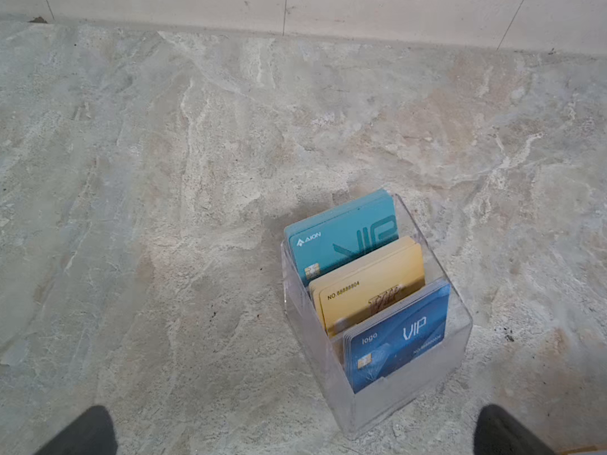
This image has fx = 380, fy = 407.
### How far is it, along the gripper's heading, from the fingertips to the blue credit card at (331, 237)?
approx. 6.5 inches

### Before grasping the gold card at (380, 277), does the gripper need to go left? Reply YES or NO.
NO

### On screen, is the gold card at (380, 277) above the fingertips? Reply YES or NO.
YES

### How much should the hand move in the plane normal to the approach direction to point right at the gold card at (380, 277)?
right 2.5 inches, down 2.8 inches

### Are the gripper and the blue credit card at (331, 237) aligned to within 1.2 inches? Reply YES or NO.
NO

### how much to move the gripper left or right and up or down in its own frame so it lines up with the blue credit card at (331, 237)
right 1.2 inches, down 1.9 inches

